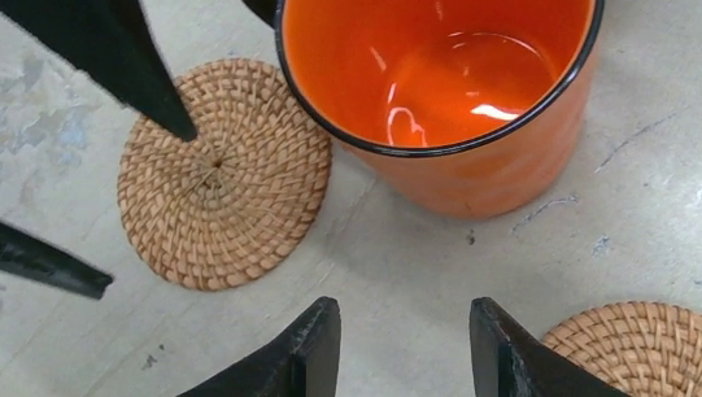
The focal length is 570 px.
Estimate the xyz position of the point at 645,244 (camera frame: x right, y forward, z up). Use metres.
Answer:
(0.106, 0.193, -0.016)

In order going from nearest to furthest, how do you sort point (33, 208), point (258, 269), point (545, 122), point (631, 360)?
point (545, 122) < point (631, 360) < point (258, 269) < point (33, 208)

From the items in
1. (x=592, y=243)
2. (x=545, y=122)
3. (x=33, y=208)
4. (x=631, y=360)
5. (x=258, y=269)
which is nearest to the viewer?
(x=545, y=122)

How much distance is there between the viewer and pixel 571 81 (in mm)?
134

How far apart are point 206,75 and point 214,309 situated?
0.356ft

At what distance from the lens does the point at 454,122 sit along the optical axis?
0.227 metres

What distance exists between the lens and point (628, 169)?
202 millimetres

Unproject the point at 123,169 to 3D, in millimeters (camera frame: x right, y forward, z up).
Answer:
(-107, 281, 13)

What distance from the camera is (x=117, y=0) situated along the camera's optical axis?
0.494ft

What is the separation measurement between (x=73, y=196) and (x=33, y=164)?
3.5 cm

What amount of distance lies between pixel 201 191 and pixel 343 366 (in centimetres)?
10.1

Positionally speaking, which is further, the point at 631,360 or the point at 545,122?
the point at 631,360

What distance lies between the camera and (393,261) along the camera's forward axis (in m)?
0.226

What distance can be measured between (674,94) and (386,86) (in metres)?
0.110

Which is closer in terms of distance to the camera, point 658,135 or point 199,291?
point 658,135

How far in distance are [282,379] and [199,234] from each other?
0.174 m

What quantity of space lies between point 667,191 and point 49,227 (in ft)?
0.926

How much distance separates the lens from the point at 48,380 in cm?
27.2

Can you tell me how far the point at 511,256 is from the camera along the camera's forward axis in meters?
0.209

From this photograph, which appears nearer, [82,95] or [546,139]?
[546,139]

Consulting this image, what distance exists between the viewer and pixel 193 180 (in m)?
0.264

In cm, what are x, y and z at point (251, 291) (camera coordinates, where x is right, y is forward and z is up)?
(-4.2, 24.5, -4.0)

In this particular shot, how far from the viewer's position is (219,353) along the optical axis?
0.798 ft
